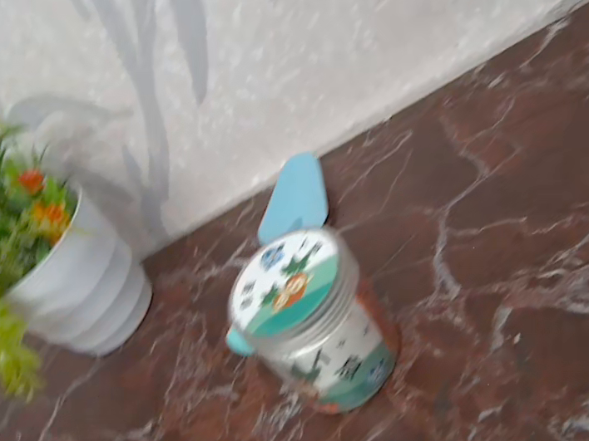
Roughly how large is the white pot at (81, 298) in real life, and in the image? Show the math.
Real size ≈ 10.6 cm
Edge pixels: (50, 341), (122, 240)
Size in the image = √((122 - 50)² + (341 - 240)²) = 124 px
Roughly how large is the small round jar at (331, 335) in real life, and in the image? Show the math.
Real size ≈ 11.3 cm
Edge pixels: (260, 251), (377, 389)
Size in the image = √((377 - 260)² + (389 - 251)²) = 181 px
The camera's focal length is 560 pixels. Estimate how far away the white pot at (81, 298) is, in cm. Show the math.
Distance = focal length · real size / size in the image = 560 · 10.6 / 124 = 47.9 cm
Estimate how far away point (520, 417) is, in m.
0.319
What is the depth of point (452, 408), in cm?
34.2
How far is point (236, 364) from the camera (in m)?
0.455
